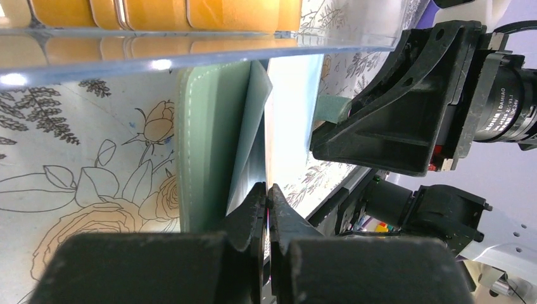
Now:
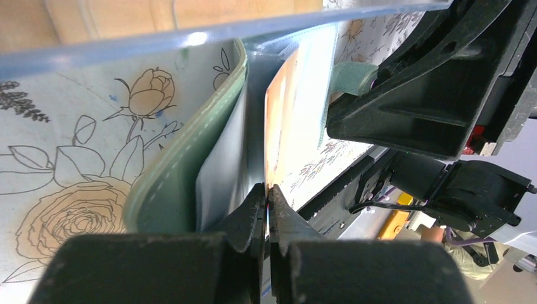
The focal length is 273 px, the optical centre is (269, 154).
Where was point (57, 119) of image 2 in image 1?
[85, 142]
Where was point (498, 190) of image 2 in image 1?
[461, 210]
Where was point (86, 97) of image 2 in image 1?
[111, 123]
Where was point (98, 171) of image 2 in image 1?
[112, 193]
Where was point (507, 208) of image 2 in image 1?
[471, 225]
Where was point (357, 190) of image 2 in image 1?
[336, 221]
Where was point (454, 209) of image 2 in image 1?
[427, 231]
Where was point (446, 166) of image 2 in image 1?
[413, 193]
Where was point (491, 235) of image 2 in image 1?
[461, 253]
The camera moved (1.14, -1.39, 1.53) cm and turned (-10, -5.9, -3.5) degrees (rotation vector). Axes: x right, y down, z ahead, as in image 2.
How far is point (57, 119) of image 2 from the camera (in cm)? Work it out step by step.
Match in image 1: (85, 142)
Lens distortion: small
Without the rotation = (85, 142) rotated by (10, 5.9, 3.5) degrees = (122, 86)
Shift in x = 122 - 57 = 65 px
Pixels from centre = 122 - 269 = -147 px
Depth = (focal length · move right - pixels from centre · move ahead) / shift = (273 · 1.14 - (-147) · 1.53) / 65 = (311.22 - (-224.91)) / 65 = 536.13 / 65 = 8.2 cm
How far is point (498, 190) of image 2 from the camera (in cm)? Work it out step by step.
Match in image 1: (461, 210)
Lens distortion: small
Without the rotation = (461, 210) rotated by (10, 5.9, 3.5) degrees = (498, 177)
Shift in y = 177 - 190 = -13 px
Pixels from centre = 177 - 154 = 23 px
Depth = (focal length · move down - pixels from centre · move ahead) / shift = (273 · (-1.39) - 23 · 1.53) / (-13) = (-379.47 - 35.19) / (-13) = -414.66 / (-13) = 31.9 cm
